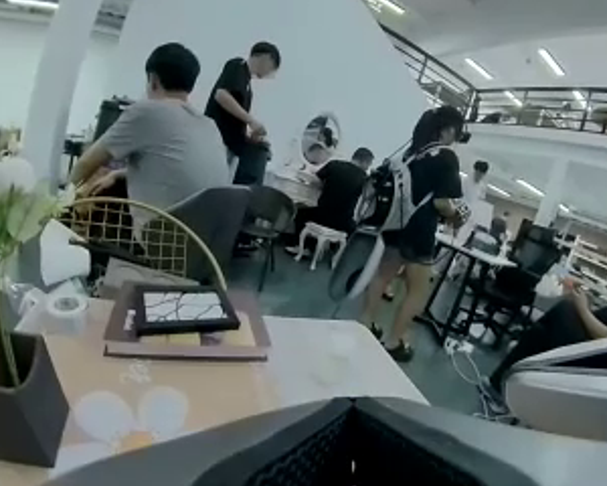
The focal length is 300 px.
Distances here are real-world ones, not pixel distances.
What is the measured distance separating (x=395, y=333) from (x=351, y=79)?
2843 mm

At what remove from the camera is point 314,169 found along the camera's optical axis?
3.44m

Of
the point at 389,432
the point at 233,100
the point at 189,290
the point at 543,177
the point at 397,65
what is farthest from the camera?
the point at 543,177

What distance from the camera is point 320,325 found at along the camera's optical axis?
1.957 ft

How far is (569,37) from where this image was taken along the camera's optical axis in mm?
3067

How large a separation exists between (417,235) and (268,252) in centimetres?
125.6

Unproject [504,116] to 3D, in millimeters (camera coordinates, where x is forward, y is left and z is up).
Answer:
(4400, -3438, 2256)

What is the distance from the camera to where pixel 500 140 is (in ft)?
14.22

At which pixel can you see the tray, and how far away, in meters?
(185, 325), 0.421 meters

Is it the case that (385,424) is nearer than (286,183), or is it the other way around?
(385,424)

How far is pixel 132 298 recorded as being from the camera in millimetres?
451

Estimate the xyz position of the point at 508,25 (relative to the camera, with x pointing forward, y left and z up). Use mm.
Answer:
(3502, -3060, 3449)

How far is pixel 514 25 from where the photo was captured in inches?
135.65

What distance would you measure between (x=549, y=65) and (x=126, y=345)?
19.792ft

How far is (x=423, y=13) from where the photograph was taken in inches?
160.81

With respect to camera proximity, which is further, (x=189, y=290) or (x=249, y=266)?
(x=249, y=266)

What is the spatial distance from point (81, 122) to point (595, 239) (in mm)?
7135

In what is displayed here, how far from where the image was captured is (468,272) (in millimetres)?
1994
